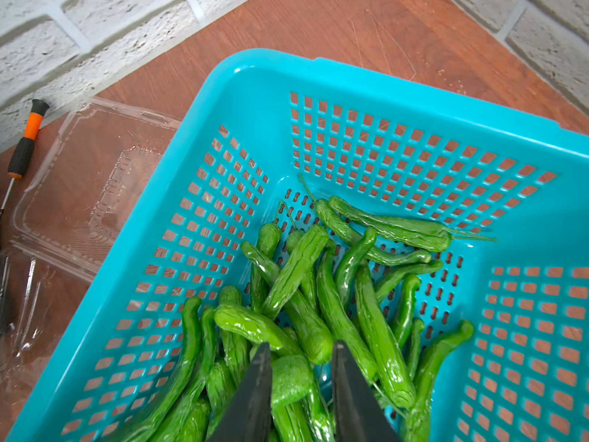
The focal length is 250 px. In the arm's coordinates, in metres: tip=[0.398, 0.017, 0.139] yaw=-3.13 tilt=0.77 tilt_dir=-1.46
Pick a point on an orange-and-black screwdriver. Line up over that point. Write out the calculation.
Orange-and-black screwdriver: pixel (26, 146)
Spot straight below the gripper: (321, 335)
Error right in the image ≈ -0.343 m
Error up in the image ≈ 0.178 m
Image right, in the arm's axes = (cos(yaw), sin(yaw)) = (cos(-3.13), sin(-3.13)) = (-1.000, -0.012)
Image up, in the arm's axes = (-sin(yaw), cos(yaw)) = (0.012, -1.000)
Move = error right · image right + error up · image up = -0.343 · (-1.000, -0.012) + 0.178 · (0.012, -1.000) = (0.345, -0.174) m
Goal = tip + move = (0.398, 0.017) + (0.345, -0.174) = (0.743, -0.157) m
Distance to move = √(0.345² + (-0.174)²) = 0.386 m
Lined up before the move (within 0.02 m)? 0.386 ≥ 0.02, so no
